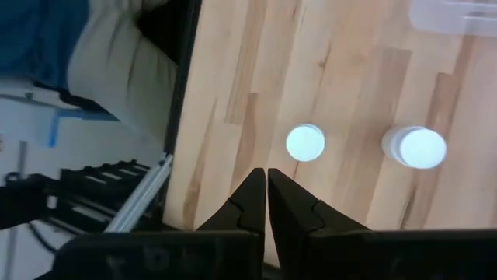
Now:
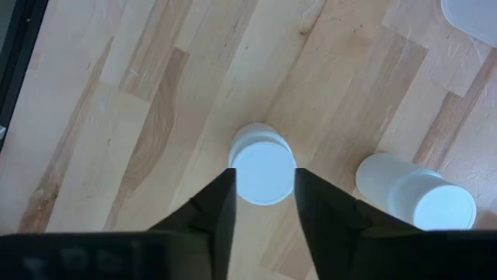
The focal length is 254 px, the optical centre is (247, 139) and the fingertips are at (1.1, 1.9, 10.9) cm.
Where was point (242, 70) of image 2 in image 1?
[289, 97]
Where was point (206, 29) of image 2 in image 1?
[265, 78]
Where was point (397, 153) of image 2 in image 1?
[411, 123]
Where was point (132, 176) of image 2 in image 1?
[238, 170]
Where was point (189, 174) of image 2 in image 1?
[269, 164]
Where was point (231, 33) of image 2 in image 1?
[279, 78]
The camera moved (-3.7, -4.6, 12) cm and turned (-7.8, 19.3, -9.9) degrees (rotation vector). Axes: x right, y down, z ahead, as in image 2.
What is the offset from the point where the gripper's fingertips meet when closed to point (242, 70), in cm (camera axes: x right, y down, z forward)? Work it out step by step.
Same point in image 1: (289, 97)
Lens distortion: small
Corrected for the turn = (289, 97) rotated by (7.8, -19.3, 9.9) degrees = (213, 61)
Disparity in x = 213 - 242 = -29 px
Pixels from centre = 213 - 247 = -34 px
Depth = (focal length × move right - pixels from centre × move ahead) / disparity = (254 × (-3.7) - (-34) × 12) / (-29) = (-939.8 - (-408)) / (-29) = -531.8 / (-29) = 18.3 cm
Right of the camera = (x - centre x) × depth / focal length = (242 - 247) × 18.3 / 254 = -0.4 cm
Down from the camera = (y - centre y) × depth / focal length = (70 - 139) × 18.3 / 254 = -5.0 cm
Offset = (right, down, depth) - fingertips = (-0.4, -5.0, 18.3) - (1.1, 1.9, 10.9) = (-1.5, -6.9, 7.4) cm
Would the fingertips close on that exact spot? no
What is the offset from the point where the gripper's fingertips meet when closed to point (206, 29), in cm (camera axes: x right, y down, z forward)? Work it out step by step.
Same point in image 1: (265, 78)
Lens distortion: small
Corrected for the turn = (265, 78) rotated by (7.8, -19.3, 9.9) degrees = (191, 34)
Disparity in x = 191 - 206 = -15 px
Pixels from centre = 191 - 247 = -56 px
Depth = (focal length × move right - pixels from centre × move ahead) / disparity = (254 × (-3.7) - (-56) × 12) / (-15) = (-939.8 - (-672)) / (-15) = -267.8 / (-15) = 17.9 cm
Right of the camera = (x - centre x) × depth / focal length = (206 - 247) × 17.9 / 254 = -2.9 cm
Down from the camera = (y - centre y) × depth / focal length = (29 - 139) × 17.9 / 254 = -7.8 cm
Offset = (right, down, depth) - fingertips = (-2.9, -7.8, 17.9) - (1.1, 1.9, 10.9) = (-4.0, -9.7, 7.0) cm
Would the fingertips close on that exact spot? no
